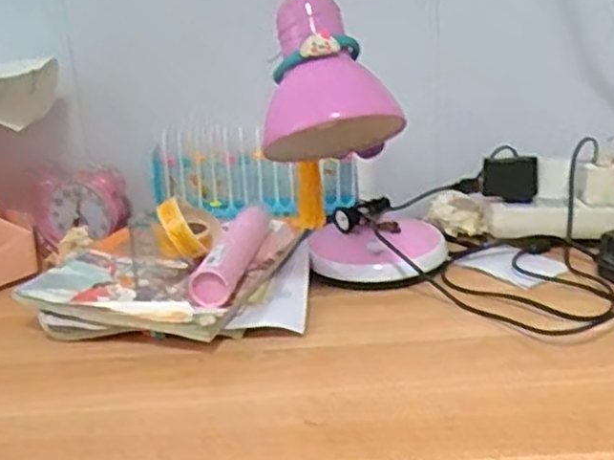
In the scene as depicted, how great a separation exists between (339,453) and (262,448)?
1.97 inches

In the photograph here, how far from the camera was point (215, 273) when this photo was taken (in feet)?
2.001

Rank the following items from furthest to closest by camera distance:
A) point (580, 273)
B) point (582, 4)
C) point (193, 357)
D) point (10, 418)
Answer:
point (582, 4), point (580, 273), point (193, 357), point (10, 418)

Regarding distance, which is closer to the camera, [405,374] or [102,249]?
[405,374]

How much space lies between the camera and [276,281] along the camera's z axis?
2.270 ft

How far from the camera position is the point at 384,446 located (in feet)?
1.514

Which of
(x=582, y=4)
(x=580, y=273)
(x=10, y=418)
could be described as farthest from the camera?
(x=582, y=4)

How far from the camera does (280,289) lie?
0.670m

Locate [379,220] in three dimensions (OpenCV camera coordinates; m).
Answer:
(0.074, -0.010, 0.733)

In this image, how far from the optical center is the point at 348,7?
31.12 inches

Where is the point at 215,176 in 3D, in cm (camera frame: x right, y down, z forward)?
(-10.1, -5.9, 80.5)

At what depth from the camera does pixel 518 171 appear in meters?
0.747

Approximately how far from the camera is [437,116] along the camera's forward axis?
33.13 inches

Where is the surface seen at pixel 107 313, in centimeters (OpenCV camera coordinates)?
(-16.5, 6.8, 61.0)

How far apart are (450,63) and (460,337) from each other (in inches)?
14.24

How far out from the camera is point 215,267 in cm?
61.7

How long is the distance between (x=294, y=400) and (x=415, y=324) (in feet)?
0.482

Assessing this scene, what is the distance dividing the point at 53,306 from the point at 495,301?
0.382m

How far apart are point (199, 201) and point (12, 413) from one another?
1.090 feet

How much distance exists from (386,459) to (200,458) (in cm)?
11.7

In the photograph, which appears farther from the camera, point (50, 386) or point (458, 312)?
point (458, 312)

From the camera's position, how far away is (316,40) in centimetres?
54.5

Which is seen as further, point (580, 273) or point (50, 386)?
point (580, 273)
